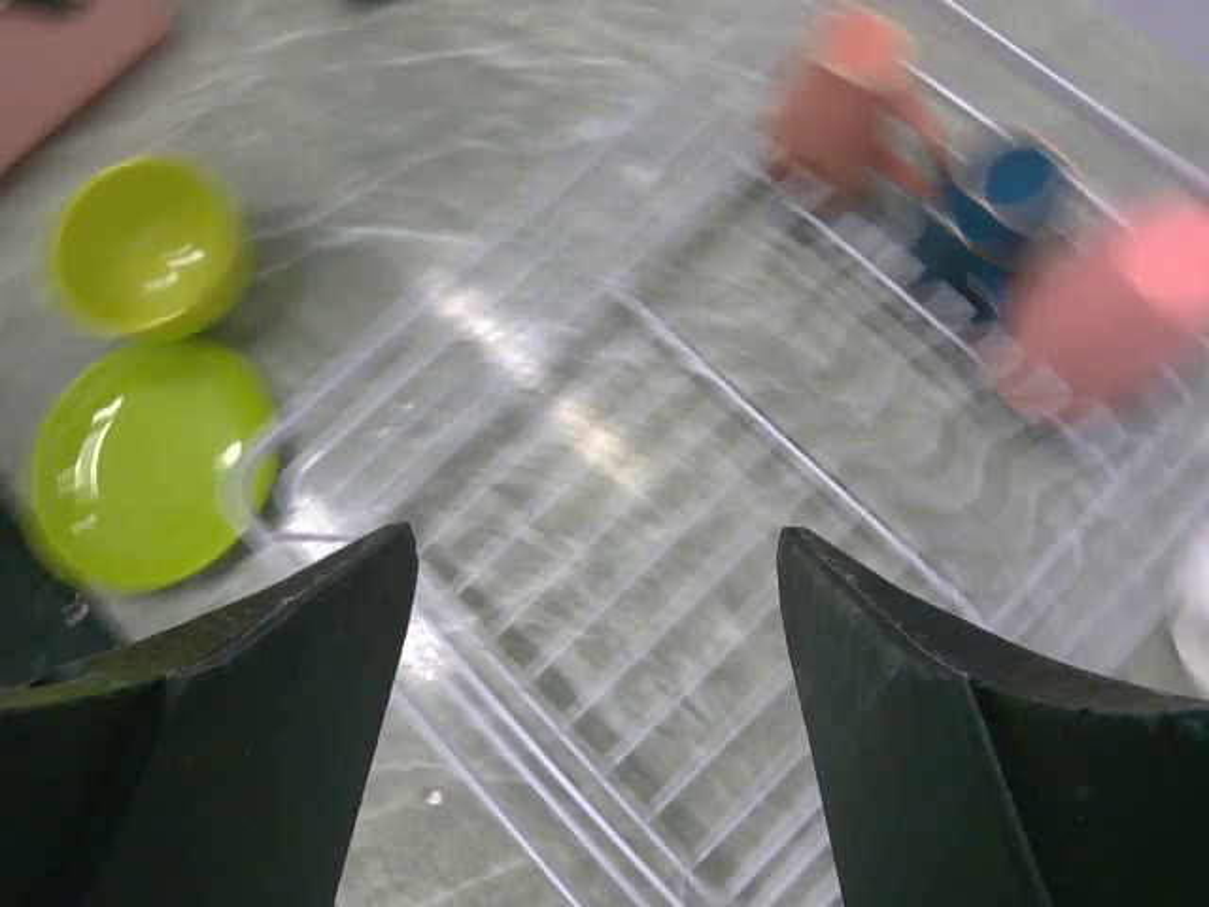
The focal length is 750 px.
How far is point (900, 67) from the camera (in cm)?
34.5
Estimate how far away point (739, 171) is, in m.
0.47
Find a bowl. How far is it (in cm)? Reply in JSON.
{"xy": [153, 250], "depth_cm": 45.9}
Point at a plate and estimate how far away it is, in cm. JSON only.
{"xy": [140, 444], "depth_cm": 44.9}
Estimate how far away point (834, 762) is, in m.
0.11
